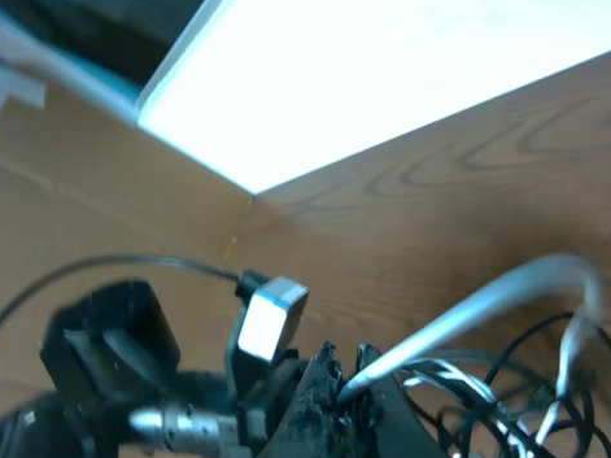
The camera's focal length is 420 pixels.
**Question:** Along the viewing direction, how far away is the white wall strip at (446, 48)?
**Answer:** 55.8cm.

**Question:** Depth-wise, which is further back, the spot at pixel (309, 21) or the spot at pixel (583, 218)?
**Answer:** The spot at pixel (309, 21).

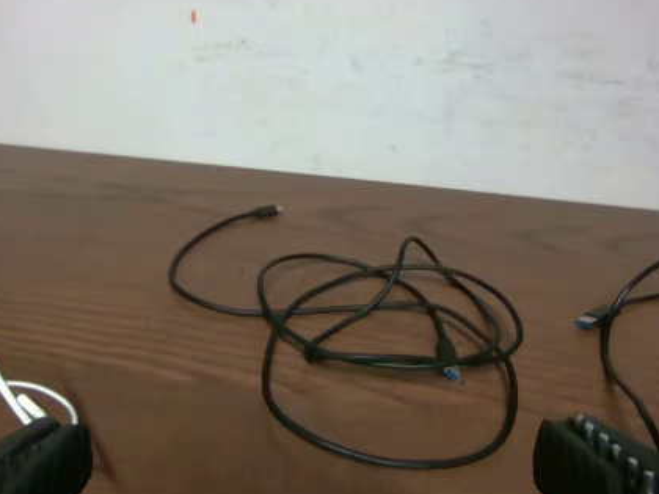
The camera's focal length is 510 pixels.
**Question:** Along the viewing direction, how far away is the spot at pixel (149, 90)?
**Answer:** 59.2cm.

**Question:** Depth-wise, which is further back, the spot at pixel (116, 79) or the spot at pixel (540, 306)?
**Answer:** The spot at pixel (116, 79).

